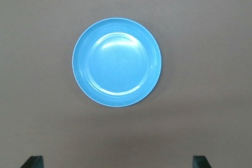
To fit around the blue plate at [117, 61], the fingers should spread 20.0 cm.
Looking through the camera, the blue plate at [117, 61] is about 57.5 cm away.
